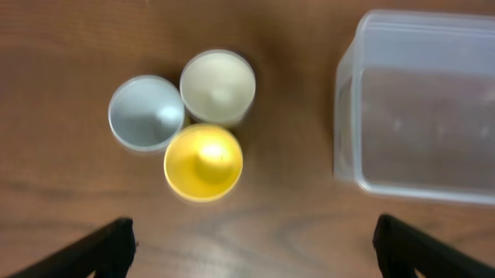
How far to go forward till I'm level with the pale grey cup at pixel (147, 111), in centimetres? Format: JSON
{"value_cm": 21.8}
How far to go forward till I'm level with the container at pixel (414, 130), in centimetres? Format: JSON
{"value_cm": 23.6}
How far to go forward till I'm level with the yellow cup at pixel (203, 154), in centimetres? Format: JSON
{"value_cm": 18.8}
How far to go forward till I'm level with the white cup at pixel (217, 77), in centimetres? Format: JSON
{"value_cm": 20.7}
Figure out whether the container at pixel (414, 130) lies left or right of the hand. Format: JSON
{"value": "right"}
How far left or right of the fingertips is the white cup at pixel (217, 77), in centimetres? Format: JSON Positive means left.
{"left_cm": 3.4}
